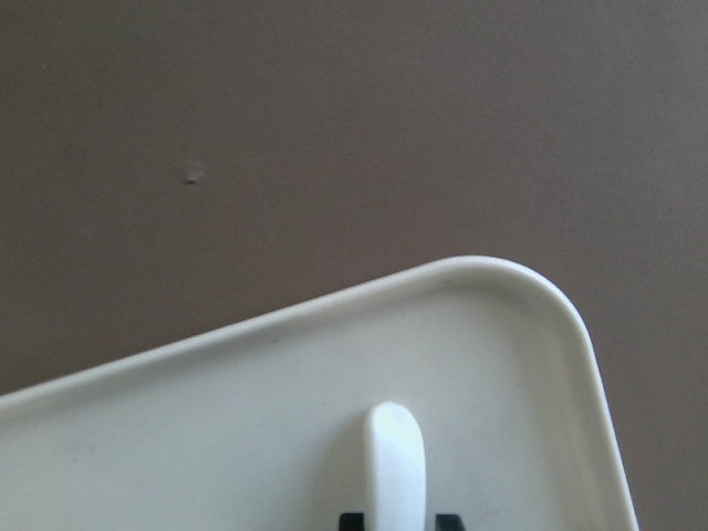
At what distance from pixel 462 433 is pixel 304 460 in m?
0.048

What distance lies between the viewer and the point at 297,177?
0.147 meters

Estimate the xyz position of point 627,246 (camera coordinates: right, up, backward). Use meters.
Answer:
(0.080, 0.005, -0.151)

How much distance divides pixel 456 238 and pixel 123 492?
0.125 metres

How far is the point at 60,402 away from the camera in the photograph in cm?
15.0

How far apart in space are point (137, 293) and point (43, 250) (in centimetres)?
2.9

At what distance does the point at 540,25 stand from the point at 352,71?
5.4 centimetres

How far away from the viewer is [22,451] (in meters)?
0.152

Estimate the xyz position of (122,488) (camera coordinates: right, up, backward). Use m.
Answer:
(-0.070, -0.068, -0.154)

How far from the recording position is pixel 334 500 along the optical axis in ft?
0.510

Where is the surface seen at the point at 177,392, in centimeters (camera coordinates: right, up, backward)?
(-5.2, -3.8, -15.1)

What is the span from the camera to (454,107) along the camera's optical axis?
14.6cm

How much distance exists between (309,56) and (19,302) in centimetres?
11.0

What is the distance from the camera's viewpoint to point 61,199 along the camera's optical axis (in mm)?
146

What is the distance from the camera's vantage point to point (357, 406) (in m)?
0.153

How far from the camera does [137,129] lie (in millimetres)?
145

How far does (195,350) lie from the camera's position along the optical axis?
0.148 meters
